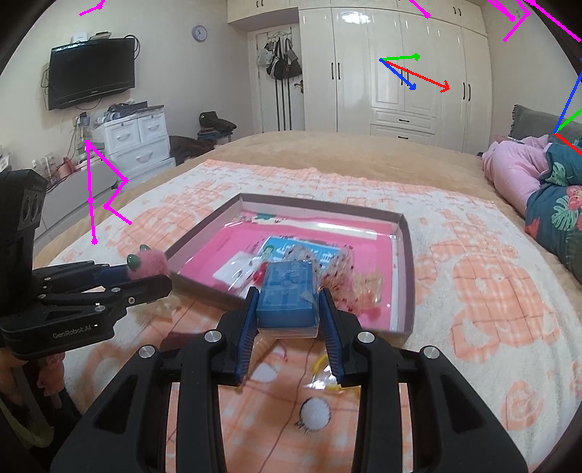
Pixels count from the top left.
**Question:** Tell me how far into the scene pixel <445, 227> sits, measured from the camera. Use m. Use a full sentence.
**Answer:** The depth of pixel <445, 227> is 0.348 m.

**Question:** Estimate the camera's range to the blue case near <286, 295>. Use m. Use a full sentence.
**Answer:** The blue case near <286, 295> appears at a camera distance of 0.110 m.

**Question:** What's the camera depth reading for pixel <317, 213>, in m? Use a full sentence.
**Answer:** Seen from the camera, pixel <317, 213> lies at a depth of 0.382 m.

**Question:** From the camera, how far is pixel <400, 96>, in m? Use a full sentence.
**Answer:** Pixel <400, 96> is at a depth of 1.903 m.

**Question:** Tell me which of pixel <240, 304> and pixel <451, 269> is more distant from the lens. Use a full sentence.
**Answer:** In terms of distance to the camera, between pixel <240, 304> and pixel <451, 269> the larger belongs to pixel <451, 269>.

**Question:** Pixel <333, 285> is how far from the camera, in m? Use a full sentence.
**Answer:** As far as I can tell, pixel <333, 285> is 0.232 m from the camera.

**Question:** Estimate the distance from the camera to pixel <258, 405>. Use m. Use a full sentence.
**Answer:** The camera is separated from pixel <258, 405> by 0.145 m.

